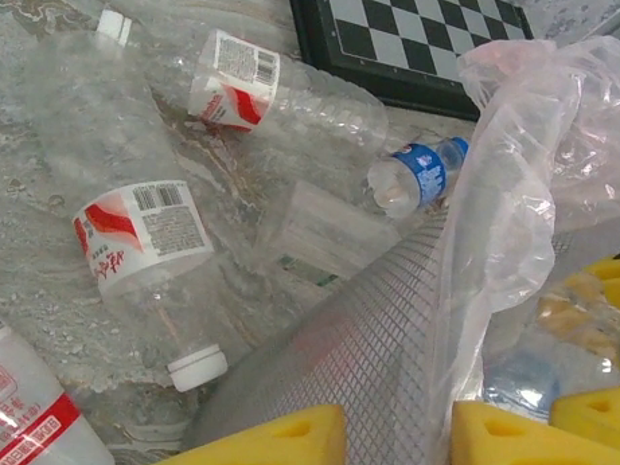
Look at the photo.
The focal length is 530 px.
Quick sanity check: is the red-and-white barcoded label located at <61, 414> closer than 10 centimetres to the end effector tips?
No.
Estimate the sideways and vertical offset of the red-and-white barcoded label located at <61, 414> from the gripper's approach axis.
Left 16.5 centimetres, then down 12.1 centimetres.
